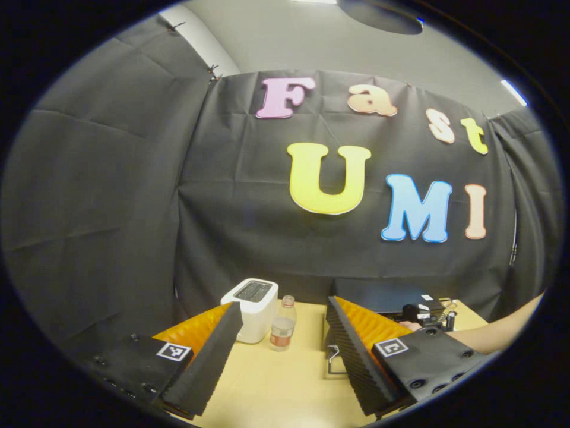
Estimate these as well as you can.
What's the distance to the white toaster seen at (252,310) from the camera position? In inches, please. roughly 17.1 inches
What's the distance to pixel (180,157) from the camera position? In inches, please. roughly 30.5 inches
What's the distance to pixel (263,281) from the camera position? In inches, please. roughly 25.3 inches
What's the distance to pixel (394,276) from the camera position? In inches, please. roughly 27.1 inches
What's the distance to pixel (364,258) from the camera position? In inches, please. roughly 27.9 inches
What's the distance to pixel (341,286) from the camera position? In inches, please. roughly 21.8 inches
